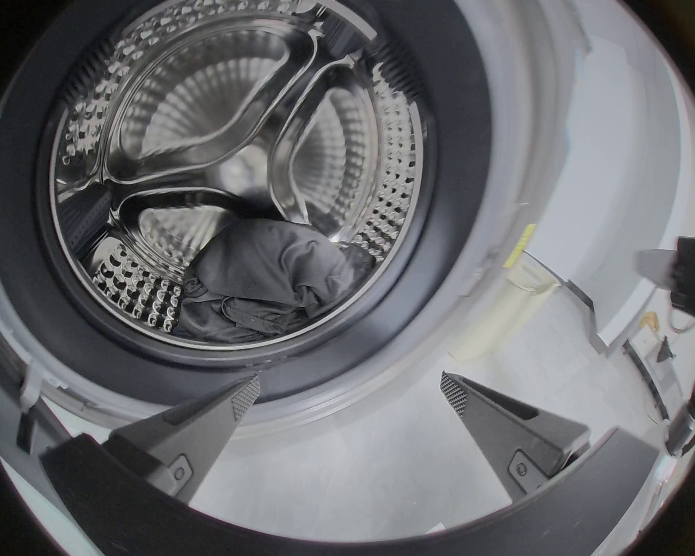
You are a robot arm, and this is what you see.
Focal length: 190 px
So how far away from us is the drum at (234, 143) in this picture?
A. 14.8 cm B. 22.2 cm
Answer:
B
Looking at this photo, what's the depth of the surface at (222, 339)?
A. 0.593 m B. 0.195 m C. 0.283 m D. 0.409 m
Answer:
B
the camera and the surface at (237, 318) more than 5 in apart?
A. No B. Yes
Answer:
B
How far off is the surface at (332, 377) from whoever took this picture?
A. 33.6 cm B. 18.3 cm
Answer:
B
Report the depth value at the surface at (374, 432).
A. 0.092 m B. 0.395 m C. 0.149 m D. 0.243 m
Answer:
B
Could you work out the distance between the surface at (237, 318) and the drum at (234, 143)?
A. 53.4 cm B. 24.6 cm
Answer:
B
